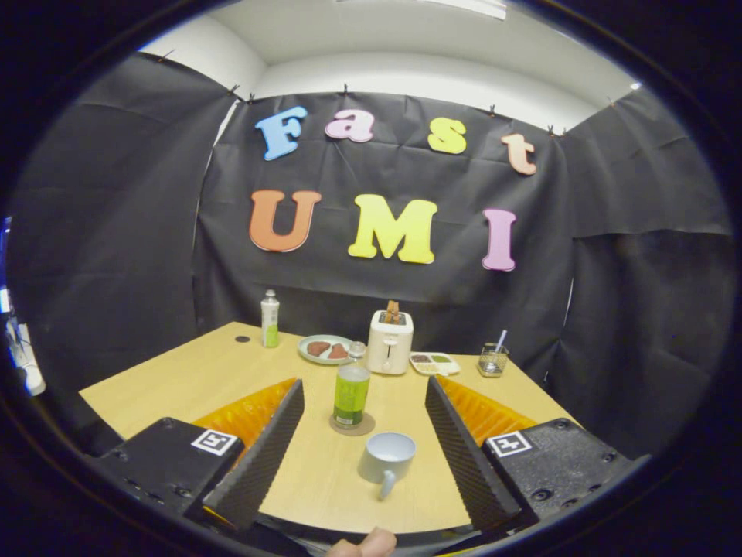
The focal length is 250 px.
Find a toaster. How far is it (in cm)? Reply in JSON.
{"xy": [389, 341], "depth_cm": 66.4}
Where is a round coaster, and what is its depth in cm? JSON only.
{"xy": [353, 425], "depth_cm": 41.4}
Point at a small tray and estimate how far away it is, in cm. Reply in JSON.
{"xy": [434, 363], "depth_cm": 74.4}
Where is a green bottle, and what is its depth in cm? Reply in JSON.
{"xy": [351, 394], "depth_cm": 40.8}
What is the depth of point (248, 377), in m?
0.541
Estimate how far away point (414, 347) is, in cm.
99.0
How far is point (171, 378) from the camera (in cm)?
41.1
